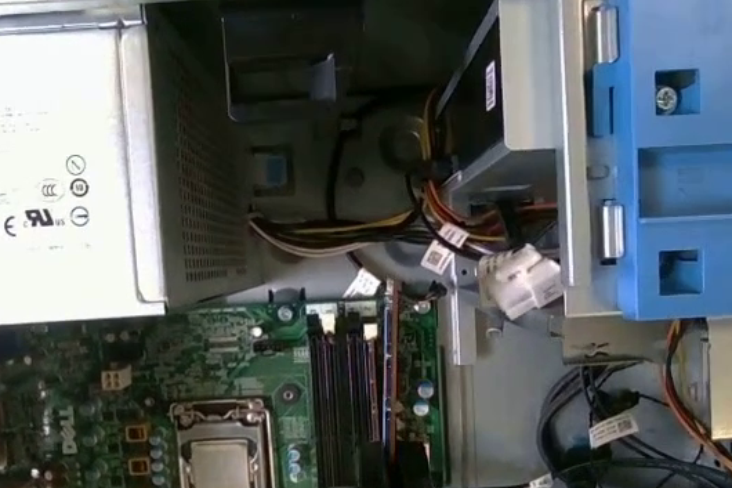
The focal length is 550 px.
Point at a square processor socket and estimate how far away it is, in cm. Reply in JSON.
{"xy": [225, 438], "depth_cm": 29.0}
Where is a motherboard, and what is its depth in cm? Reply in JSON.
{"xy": [130, 432], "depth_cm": 28.9}
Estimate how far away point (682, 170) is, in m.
0.136
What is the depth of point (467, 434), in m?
0.310
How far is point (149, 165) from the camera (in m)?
0.144
